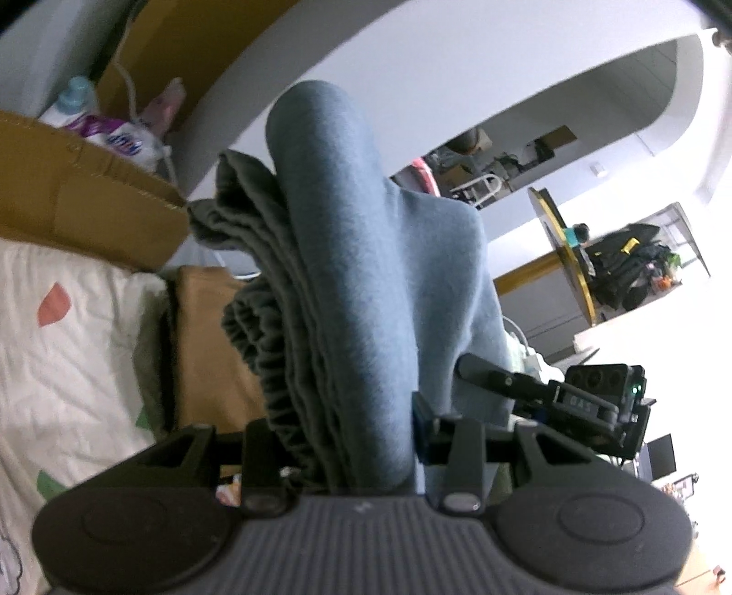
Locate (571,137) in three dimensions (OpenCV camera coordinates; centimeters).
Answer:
(196.0, -171.7, 235.7)

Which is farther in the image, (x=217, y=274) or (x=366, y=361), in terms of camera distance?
(x=217, y=274)

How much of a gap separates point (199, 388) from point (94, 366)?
172 mm

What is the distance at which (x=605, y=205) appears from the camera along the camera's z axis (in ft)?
5.08

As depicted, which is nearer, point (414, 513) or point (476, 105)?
point (414, 513)

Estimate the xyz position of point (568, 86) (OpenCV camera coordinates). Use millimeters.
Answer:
(2022, -2286, 2216)

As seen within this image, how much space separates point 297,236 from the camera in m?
0.09

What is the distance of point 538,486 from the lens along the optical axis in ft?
0.20

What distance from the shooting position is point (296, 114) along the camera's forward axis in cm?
8.2

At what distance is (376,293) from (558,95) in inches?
142.89

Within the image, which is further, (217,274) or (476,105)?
(217,274)

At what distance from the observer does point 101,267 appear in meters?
0.42

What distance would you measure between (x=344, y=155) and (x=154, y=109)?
1.844ft

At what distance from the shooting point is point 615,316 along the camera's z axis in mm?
1840

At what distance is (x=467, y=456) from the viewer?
0.08m

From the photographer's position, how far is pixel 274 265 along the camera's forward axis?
9.4cm

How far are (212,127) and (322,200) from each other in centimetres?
52.6
